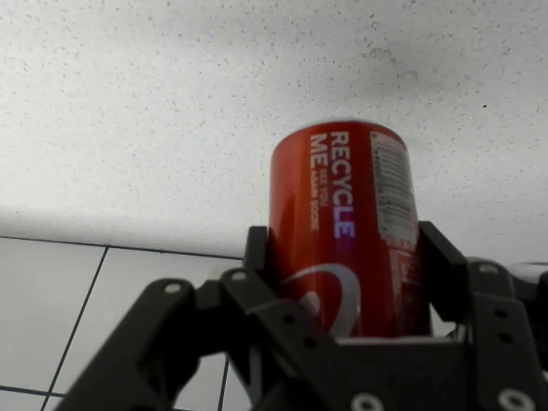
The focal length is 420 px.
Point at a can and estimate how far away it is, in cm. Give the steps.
Position in the image: (339, 217)
Edges: (269, 238), (417, 224)
Size in pixels = √((417 − 269)² + (238 − 224)²) = 149 px
True size ≈ 5.2 cm
Depth = focal length × true size ÷ size in pixels = 420 × 5.2 ÷ 149 = 14.7 cm
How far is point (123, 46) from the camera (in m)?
0.340
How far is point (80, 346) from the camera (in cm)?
53.0
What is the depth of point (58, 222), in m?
0.582
